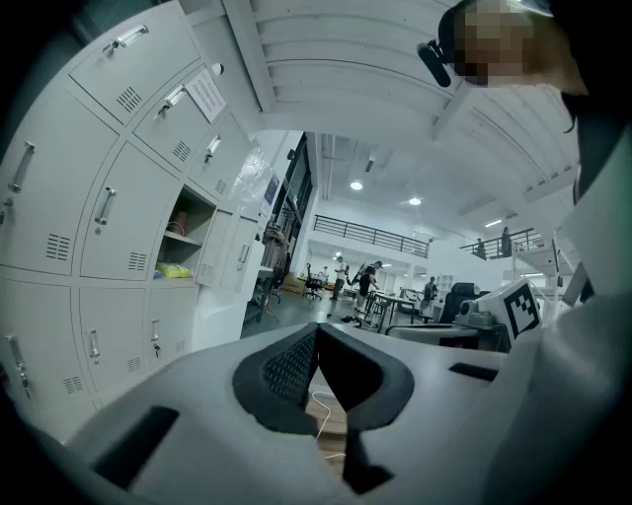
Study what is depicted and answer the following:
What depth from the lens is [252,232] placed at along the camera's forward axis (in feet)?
2.54

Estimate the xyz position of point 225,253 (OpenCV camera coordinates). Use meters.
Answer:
(-0.479, 0.021, 0.718)

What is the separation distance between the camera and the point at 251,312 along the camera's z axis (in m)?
1.78

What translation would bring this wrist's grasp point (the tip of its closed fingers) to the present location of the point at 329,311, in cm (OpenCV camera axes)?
(32.8, 151.5, 353.3)

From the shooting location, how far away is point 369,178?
5.09 metres

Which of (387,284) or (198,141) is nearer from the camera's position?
(198,141)

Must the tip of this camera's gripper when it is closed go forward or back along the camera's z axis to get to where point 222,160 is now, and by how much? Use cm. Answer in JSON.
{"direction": "forward", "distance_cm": 53.0}

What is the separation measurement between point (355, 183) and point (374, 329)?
511.7 cm

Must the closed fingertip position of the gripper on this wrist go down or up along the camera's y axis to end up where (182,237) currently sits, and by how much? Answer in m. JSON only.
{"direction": "up", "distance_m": 0.115}

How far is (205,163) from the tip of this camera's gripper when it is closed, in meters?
0.82

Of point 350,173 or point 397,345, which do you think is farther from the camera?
point 350,173

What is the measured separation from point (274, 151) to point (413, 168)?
4424 millimetres

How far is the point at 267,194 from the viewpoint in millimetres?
2073

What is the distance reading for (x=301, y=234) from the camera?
536.3 cm

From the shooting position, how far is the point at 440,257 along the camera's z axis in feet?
17.94

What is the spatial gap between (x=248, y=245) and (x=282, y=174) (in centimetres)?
210.3

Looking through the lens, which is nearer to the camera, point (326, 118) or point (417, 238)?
point (326, 118)

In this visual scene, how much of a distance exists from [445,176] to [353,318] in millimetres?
5121

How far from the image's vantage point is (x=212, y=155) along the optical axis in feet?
1.86

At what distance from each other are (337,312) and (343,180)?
4.78 meters

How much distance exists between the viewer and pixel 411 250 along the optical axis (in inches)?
232.15

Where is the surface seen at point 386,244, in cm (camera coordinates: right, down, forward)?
(297.2, -25.4, 594.8)

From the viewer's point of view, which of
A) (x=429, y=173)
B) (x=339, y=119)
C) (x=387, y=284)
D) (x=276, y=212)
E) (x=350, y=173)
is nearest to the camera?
(x=339, y=119)

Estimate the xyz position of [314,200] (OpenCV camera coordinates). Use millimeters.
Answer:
(-67, -1967, 5745)

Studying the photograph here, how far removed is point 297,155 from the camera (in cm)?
350.8

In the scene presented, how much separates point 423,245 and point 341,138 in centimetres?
555.1

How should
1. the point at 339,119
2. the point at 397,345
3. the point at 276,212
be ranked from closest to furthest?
the point at 397,345 → the point at 339,119 → the point at 276,212
